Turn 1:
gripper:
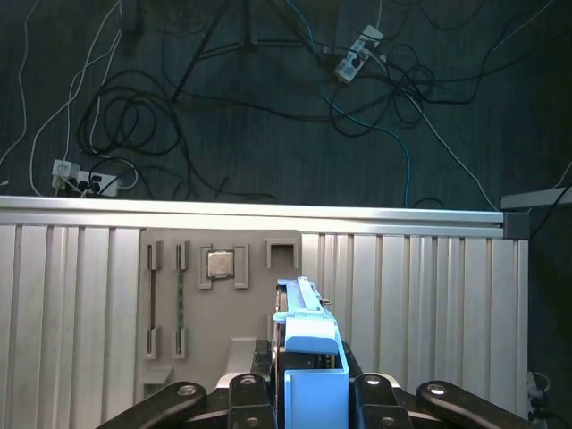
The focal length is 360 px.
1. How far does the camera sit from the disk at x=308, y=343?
12.2 centimeters
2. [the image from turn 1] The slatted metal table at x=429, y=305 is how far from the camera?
48.5 centimeters
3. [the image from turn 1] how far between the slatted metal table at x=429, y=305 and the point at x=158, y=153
109.5 centimeters
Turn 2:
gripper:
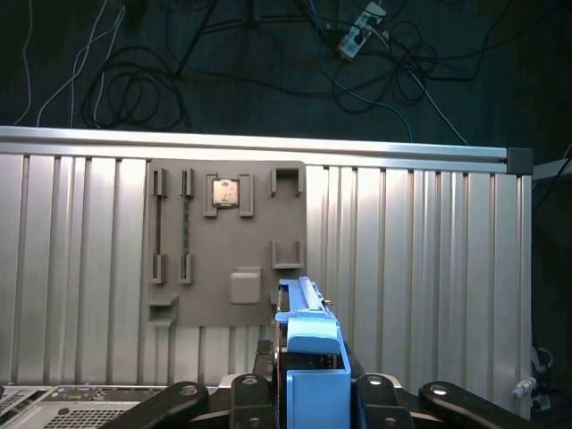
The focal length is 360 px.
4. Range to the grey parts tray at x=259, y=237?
46.3 centimeters
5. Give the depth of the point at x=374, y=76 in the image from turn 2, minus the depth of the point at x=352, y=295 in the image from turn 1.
86.4 centimeters
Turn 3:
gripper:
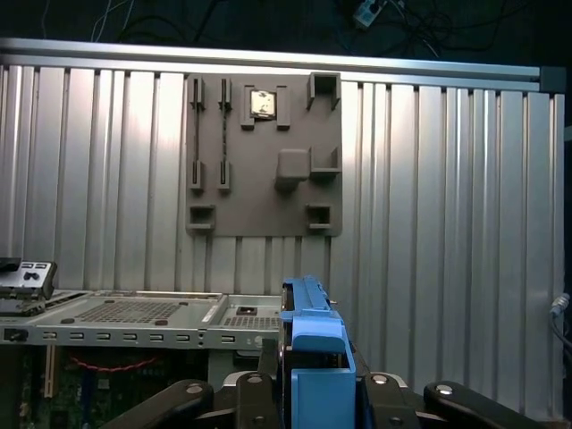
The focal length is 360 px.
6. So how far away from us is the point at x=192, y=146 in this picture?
46.4 centimeters
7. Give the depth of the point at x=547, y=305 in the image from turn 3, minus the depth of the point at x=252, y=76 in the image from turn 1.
-82.6 centimeters
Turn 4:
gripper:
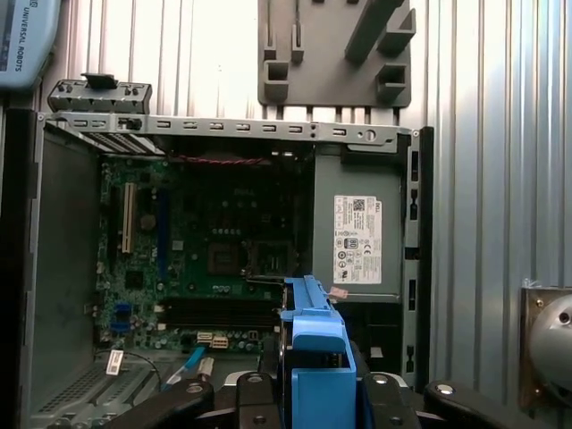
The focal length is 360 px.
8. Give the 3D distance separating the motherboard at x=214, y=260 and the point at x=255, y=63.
26.5 centimeters
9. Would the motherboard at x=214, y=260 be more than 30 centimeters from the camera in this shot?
Yes
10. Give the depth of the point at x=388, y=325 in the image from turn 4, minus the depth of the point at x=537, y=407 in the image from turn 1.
-98.5 centimeters
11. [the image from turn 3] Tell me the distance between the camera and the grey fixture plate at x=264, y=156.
46.8 centimeters
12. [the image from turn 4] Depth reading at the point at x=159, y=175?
44.4 centimeters
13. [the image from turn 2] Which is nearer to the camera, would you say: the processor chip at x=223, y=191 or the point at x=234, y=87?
The processor chip at x=223, y=191
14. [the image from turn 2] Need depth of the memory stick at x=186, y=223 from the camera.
45.3 centimeters
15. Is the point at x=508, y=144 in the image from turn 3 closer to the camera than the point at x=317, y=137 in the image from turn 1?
Yes
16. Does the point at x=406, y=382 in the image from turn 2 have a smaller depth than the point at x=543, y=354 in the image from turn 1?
Yes
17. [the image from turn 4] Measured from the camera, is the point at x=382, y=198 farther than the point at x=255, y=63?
No
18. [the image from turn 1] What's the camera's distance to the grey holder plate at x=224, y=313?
45.6 centimeters
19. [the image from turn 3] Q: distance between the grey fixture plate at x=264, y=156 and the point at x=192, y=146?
9.5 centimeters
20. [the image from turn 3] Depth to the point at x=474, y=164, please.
49.0 centimeters
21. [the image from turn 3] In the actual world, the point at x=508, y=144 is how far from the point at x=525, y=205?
8.9 centimeters
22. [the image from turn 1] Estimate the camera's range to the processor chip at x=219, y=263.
45.1 centimeters
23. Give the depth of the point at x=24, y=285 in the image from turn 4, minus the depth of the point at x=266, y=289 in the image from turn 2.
-17.7 centimeters
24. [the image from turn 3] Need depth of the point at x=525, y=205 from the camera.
49.3 centimeters
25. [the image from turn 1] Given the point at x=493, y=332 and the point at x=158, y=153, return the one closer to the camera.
The point at x=493, y=332
